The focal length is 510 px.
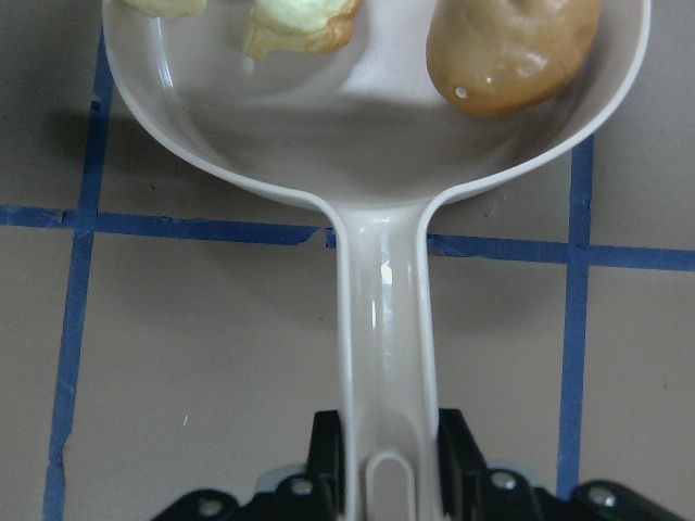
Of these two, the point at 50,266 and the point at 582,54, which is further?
the point at 50,266

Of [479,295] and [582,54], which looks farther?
[479,295]

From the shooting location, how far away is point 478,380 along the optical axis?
0.772 feet

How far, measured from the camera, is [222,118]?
23.5cm

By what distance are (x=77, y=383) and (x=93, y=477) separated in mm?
44

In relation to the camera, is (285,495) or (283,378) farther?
(283,378)

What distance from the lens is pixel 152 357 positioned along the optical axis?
9.48 inches

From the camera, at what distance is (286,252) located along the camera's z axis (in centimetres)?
24.4

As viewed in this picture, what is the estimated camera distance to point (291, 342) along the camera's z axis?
0.239 m

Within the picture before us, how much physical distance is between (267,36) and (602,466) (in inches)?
9.71

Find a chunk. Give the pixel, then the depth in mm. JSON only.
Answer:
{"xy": [300, 21], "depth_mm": 216}

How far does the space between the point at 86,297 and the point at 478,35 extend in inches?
8.34

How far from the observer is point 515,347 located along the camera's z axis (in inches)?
9.29

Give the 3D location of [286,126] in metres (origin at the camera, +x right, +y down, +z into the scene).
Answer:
(-0.030, -0.062, 0.235)

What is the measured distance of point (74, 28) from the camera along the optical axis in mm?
258

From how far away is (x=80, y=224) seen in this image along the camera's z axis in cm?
24.8

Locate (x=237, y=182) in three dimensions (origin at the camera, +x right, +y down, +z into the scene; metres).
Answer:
(-0.041, -0.028, 0.184)

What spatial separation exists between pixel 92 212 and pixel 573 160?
0.774ft
